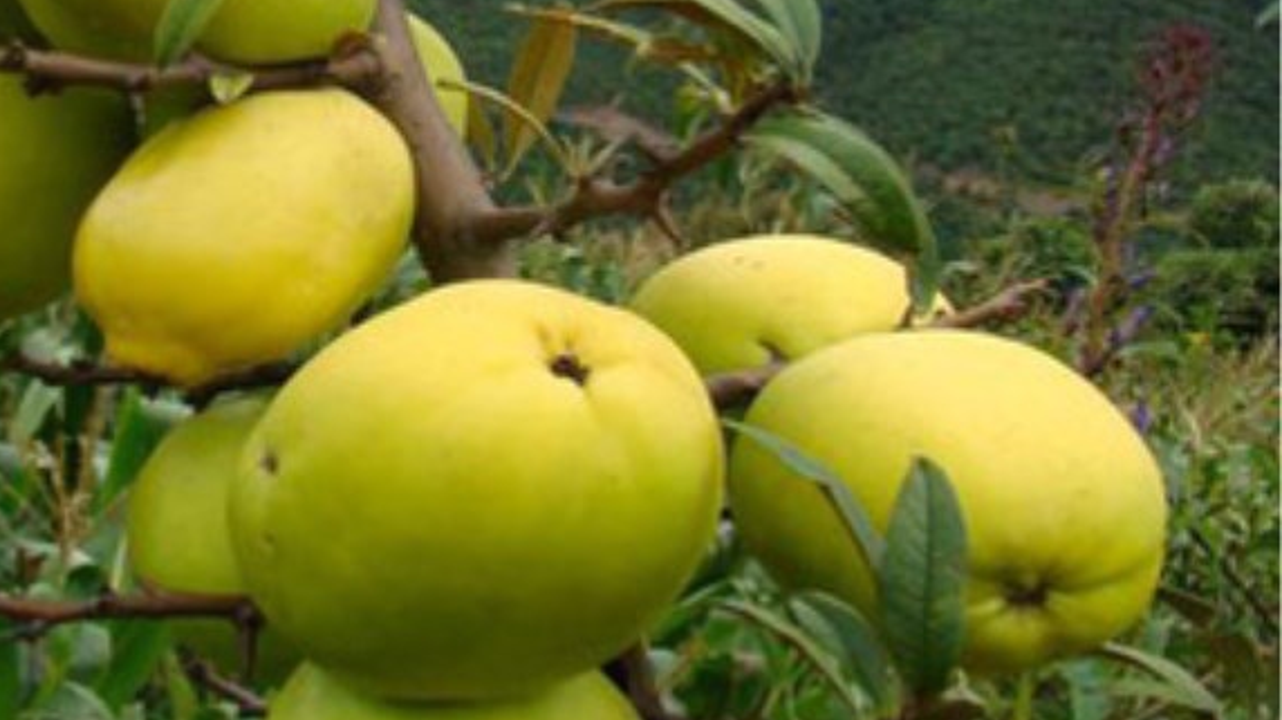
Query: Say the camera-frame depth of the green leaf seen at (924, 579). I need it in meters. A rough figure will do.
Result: 0.64 m
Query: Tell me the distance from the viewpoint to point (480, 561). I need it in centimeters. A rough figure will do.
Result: 63 cm
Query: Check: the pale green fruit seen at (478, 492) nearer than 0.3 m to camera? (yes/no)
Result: no
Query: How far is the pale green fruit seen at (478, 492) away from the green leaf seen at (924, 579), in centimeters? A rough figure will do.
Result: 9 cm
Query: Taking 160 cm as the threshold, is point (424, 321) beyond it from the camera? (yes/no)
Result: no
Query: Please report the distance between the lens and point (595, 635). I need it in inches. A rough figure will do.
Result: 26 in
